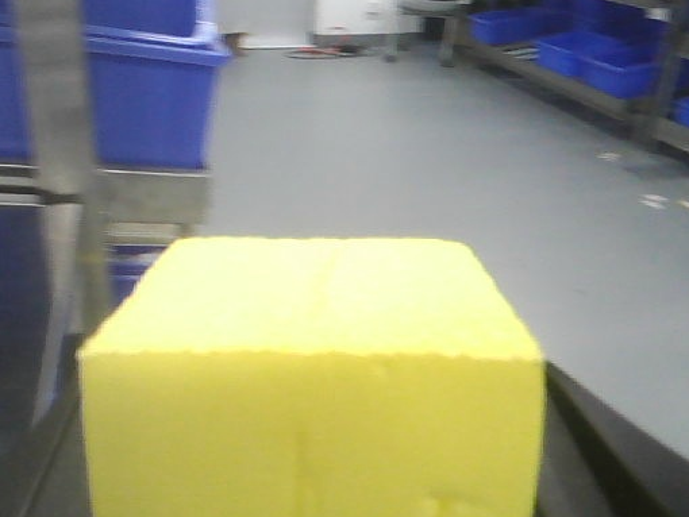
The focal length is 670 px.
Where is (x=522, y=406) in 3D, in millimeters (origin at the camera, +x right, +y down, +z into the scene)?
(21, 17, 80)

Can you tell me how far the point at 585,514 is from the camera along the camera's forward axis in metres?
0.086

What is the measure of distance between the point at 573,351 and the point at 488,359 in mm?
1847

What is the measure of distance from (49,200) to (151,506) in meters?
0.621

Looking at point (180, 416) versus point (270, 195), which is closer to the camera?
point (180, 416)

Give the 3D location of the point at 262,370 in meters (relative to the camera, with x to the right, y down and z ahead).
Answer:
(-0.009, 0.013, 0.076)

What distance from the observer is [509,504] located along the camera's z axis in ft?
0.277

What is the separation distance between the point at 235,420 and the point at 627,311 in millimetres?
2094

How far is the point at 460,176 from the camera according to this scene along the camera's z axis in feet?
9.352

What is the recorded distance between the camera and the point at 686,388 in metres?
1.701

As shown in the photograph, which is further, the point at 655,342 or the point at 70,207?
the point at 655,342

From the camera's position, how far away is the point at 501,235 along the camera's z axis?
2.382m

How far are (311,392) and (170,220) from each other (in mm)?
613

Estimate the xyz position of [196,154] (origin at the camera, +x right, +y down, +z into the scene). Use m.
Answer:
(-0.150, -0.106, 0.669)

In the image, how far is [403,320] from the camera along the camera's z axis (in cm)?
8.3

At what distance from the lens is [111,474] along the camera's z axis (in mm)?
80

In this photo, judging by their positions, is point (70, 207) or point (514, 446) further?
point (70, 207)

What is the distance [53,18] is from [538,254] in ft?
6.385

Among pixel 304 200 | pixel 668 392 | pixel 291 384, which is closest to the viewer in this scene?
pixel 291 384

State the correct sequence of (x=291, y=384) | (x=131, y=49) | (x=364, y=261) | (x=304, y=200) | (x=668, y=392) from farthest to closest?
(x=304, y=200), (x=668, y=392), (x=131, y=49), (x=364, y=261), (x=291, y=384)

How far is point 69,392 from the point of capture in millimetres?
100

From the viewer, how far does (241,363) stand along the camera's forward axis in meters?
0.076

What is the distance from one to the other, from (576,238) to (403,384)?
244.5cm
